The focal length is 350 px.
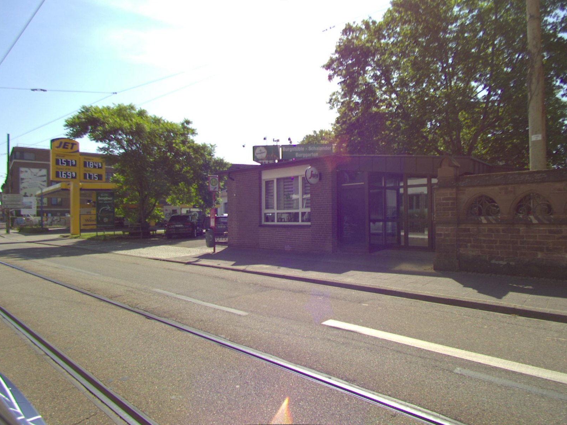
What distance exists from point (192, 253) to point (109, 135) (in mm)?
9771

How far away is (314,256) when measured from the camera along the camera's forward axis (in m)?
12.5

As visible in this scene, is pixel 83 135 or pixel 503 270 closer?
pixel 503 270

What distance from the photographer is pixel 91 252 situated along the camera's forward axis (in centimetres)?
1713

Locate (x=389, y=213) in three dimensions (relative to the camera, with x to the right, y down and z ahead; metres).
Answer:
(3.83, 0.01, 12.74)

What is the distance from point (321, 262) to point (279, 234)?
3414mm

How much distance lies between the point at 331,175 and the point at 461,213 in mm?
4858

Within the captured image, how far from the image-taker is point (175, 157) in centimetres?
2321

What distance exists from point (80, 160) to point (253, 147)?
22605 mm

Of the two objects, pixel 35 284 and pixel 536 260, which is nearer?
pixel 536 260

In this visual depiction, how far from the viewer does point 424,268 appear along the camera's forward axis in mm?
9204

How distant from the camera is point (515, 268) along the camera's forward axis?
25.2 feet

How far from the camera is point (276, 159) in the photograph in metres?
14.5

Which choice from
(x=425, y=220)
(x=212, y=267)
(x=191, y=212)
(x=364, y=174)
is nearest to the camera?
(x=212, y=267)

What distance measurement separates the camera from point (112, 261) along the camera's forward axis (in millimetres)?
13147

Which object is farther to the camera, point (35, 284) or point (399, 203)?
point (399, 203)

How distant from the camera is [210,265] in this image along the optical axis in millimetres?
11361

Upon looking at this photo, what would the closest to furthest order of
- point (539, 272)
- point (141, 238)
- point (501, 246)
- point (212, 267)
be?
point (539, 272) → point (501, 246) → point (212, 267) → point (141, 238)

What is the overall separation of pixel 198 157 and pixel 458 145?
65.9ft

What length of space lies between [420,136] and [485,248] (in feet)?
42.9

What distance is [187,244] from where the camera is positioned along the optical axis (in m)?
19.4

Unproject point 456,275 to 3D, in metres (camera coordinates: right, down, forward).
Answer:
(4.06, 1.43, 8.27)

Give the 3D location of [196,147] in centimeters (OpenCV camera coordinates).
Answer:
(-602, -441, 2459)
